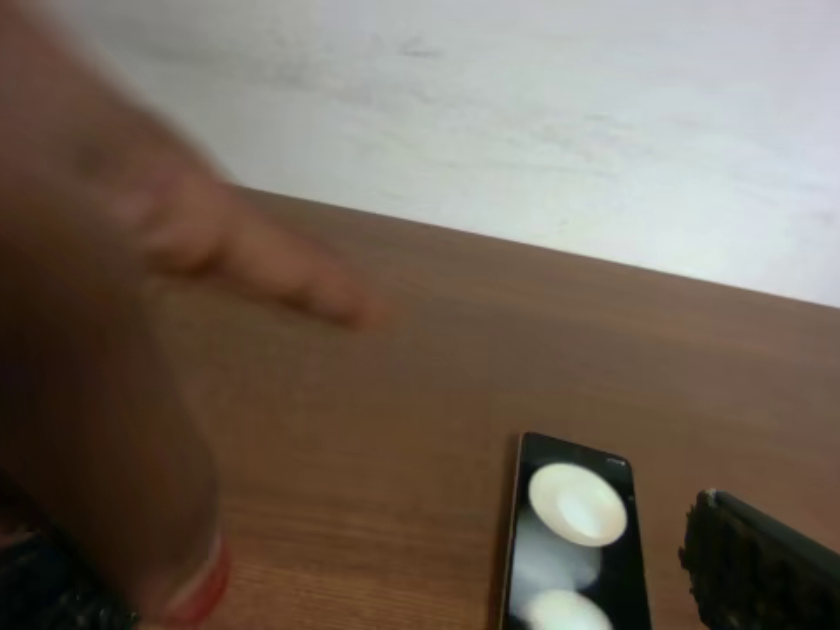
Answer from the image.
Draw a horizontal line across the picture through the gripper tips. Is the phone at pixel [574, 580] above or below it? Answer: below
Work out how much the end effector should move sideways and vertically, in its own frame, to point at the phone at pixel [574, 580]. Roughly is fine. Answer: right: 7 cm, down: 17 cm
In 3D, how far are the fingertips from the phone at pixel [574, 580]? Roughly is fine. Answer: 22 cm
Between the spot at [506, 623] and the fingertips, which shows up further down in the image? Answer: the spot at [506, 623]
